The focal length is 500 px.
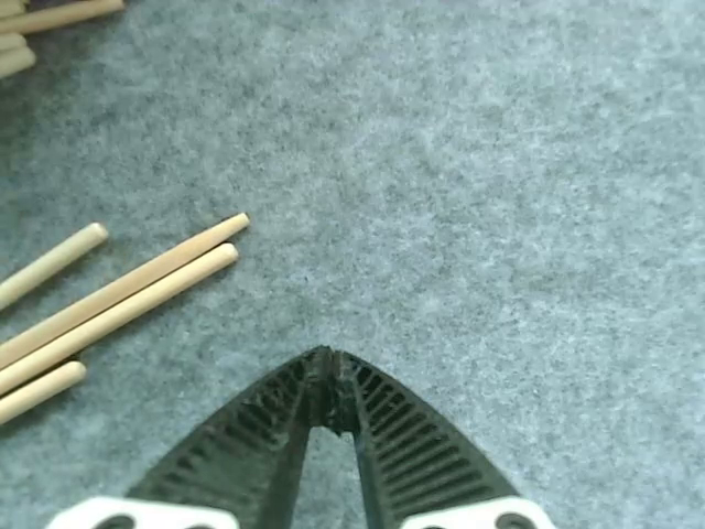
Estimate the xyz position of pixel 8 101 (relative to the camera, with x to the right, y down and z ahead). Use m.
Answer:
(-0.109, -0.050, 0.151)

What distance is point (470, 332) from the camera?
139 mm

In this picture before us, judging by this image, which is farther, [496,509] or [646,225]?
[646,225]

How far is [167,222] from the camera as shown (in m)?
0.145

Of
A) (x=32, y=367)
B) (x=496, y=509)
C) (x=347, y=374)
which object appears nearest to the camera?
(x=496, y=509)

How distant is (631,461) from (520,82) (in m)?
0.112

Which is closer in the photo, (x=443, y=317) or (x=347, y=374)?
(x=347, y=374)

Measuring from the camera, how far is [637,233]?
143 mm

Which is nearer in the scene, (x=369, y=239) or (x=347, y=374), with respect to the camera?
(x=347, y=374)

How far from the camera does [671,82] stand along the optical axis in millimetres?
150

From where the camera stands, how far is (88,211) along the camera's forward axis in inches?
5.73

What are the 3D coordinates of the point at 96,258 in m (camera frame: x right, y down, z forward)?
(-0.077, -0.002, 0.143)

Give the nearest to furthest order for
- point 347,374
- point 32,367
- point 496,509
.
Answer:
point 496,509 < point 347,374 < point 32,367

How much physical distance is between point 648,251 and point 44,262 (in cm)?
17.0

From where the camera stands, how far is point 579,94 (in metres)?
0.150

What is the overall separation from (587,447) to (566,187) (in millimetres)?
72

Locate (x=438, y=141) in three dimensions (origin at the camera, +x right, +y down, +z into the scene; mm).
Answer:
(22, -37, 148)

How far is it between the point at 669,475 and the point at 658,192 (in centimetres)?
7.8

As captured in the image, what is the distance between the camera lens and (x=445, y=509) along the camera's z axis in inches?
2.85

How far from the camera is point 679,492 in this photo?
13.1 centimetres

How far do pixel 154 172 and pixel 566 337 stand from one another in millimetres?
128

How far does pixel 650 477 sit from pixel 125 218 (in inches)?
6.38

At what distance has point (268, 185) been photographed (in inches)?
5.76
